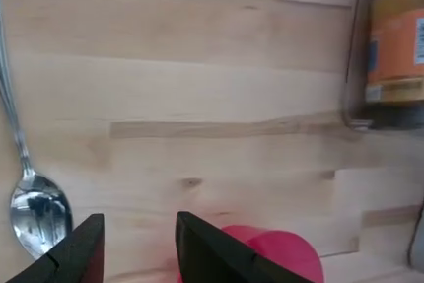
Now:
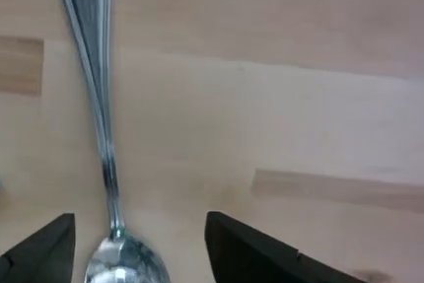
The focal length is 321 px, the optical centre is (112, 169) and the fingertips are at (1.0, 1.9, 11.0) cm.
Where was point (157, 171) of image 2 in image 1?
[49, 131]
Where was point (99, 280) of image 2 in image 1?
[19, 199]
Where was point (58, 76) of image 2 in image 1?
out of view
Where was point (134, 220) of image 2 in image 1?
[38, 165]
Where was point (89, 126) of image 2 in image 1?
out of view
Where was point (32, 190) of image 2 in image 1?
out of view
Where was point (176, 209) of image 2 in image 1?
[64, 154]
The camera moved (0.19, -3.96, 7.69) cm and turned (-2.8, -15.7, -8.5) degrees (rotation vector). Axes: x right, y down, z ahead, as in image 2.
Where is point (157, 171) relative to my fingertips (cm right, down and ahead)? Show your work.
Match in image 1: (49, 131)
Lens distortion: small
Corrected for the turn = (49, 131) rotated by (2.8, 15.7, 8.5) degrees = (145, 113)
Disparity in y = 113 − 171 = -58 px
Pixels from centre = 113 − 169 = -56 px
Depth = (focal length × move down − pixels from centre × move ahead) ÷ disparity = (321 × (-3.96) − (-56) × 7.69) ÷ (-58) = (-1271.16 − (-430.64)) ÷ (-58) = -840.52 ÷ (-58) = 14.5 cm
Right of the camera = (x − centre x) × depth ÷ focal length = (157 − 112) × 14.5 ÷ 321 = 2.0 cm
Down from the camera = (y − centre y) × depth ÷ focal length = (171 − 169) × 14.5 ÷ 321 = 0.1 cm
Offset = (right, down, depth) − fingertips = (2.0, 0.1, 14.5) − (1.0, 1.9, 11.0) = (1.0, -1.8, 3.5) cm
Is that point where the fingertips would close? no
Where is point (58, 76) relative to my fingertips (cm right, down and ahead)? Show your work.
Match in image 1: out of view, so can't triangulate
Estimated depth ≈ 13.1 cm
Right of the camera = (x − centre x) × depth ÷ focal length = (58 − 112) × 13.1 ÷ 321 = -2.2 cm
Down from the camera = (y − centre y) × depth ÷ focal length = (76 − 169) × 13.1 ÷ 321 = -3.8 cm
Offset = (right, down, depth) − fingertips = (-2.2, -3.8, 13.1) − (1.0, 1.9, 11.0) = (-3.2, -5.7, 2.1) cm
Is that point where the fingertips would close? no
